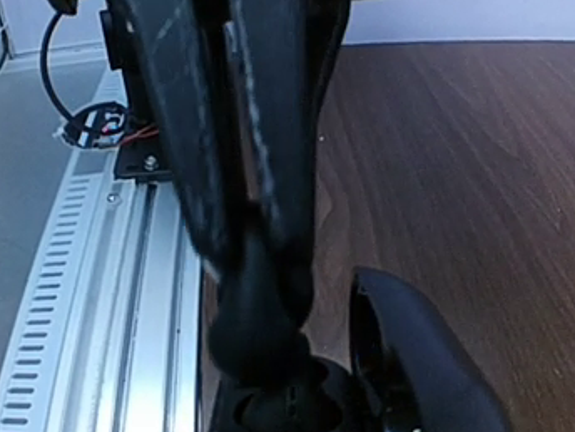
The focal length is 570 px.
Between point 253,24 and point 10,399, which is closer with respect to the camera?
point 253,24

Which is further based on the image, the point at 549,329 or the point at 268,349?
the point at 549,329

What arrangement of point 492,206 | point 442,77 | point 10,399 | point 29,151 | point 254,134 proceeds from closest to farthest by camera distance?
point 254,134
point 10,399
point 492,206
point 29,151
point 442,77

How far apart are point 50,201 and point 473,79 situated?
0.45 m

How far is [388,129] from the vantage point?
51.7 centimetres

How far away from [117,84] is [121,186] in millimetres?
195

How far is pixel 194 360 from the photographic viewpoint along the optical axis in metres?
0.33

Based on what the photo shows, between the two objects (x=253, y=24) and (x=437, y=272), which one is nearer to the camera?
(x=253, y=24)

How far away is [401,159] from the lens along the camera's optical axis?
48.3 centimetres

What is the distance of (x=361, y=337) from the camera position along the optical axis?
0.09m

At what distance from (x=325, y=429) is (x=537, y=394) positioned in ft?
0.91

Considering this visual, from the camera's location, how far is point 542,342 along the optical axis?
0.33 meters

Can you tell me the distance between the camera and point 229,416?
79mm

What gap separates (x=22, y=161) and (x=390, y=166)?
0.34 m

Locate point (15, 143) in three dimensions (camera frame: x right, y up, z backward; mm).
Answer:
(-274, 71, -524)

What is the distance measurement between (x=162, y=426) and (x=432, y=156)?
1.045ft

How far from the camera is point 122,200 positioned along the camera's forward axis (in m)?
0.45

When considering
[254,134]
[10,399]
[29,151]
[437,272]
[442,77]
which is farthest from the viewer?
[442,77]

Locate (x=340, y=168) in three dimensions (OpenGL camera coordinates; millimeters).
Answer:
(44, 40, -475)

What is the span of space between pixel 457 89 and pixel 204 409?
1.410 ft

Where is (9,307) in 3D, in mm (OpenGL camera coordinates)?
(-195, -66, -363)

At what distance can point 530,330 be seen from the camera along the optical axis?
338 millimetres

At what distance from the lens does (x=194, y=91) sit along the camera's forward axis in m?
0.07
